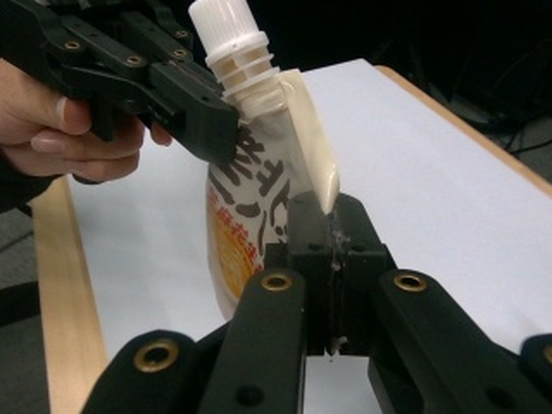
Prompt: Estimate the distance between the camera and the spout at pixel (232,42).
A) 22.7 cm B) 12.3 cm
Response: B

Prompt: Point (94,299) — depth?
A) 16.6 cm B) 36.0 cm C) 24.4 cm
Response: B

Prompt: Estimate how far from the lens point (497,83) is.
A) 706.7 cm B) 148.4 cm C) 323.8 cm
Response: B

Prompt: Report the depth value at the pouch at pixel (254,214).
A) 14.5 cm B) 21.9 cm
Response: A

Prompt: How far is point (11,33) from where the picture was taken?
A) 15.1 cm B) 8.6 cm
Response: A

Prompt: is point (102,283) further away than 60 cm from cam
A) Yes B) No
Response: B

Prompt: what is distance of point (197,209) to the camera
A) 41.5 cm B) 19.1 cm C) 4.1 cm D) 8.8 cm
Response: A

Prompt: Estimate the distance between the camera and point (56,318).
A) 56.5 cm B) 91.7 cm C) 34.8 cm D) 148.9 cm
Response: C

